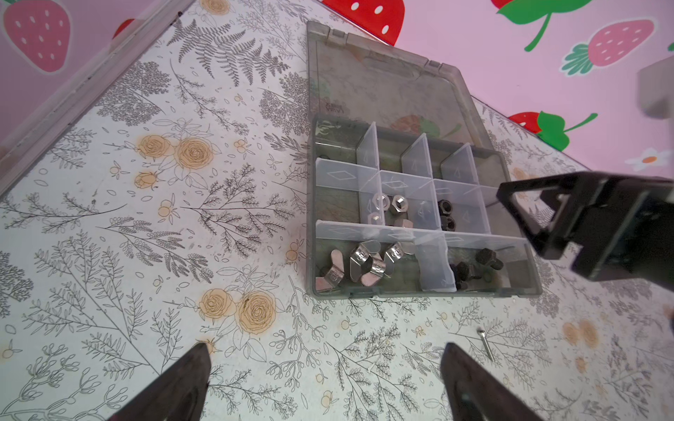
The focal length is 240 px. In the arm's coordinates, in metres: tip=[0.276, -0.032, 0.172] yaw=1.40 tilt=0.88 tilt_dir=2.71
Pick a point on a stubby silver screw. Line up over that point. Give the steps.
Stubby silver screw: at (481, 331)
Going straight down, the gripper lands at: (282, 331)
Gap right in the image ≈ 0.251 m
Gap up in the image ≈ -0.004 m
Image right, in the arm's axes = (cos(yaw), sin(yaw)) = (cos(1.40), sin(1.40)) = (0.170, 0.985)
Image up, in the arm's axes = (-sin(yaw), cos(yaw)) = (-0.985, 0.170)
Move = gap right × image right + gap up × image up = 0.251 × (0.170, 0.985) + (-0.004) × (-0.985, 0.170) = (0.047, 0.247) m
Goal = tip + move = (0.276, -0.032) + (0.047, 0.247) = (0.323, 0.215) m
Distance to move = √(0.047² + 0.247²) = 0.251 m
Lined up already (within 0.02 m)? 0.251 ≥ 0.02, so no
